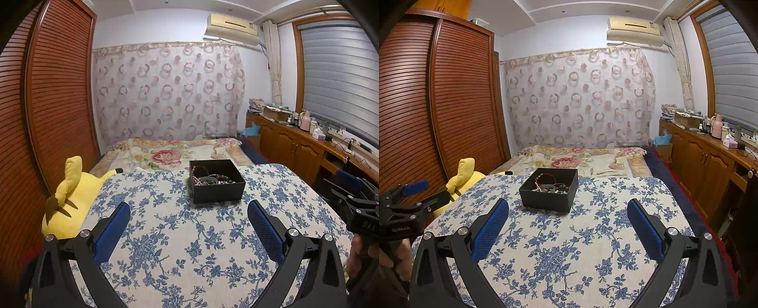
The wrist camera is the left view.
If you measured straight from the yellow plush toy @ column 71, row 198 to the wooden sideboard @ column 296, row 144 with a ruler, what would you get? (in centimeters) 186.6 centimeters
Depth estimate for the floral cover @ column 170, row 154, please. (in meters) Roughly 1.272 meters from the viewpoint.
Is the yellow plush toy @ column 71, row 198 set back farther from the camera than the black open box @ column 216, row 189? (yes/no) yes
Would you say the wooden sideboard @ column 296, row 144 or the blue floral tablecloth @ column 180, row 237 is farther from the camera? the wooden sideboard
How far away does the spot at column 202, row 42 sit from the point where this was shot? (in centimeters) Roughly 162.2 centimeters from the viewpoint.
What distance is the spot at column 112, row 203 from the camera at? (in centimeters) Looks like 33.3 centimeters.
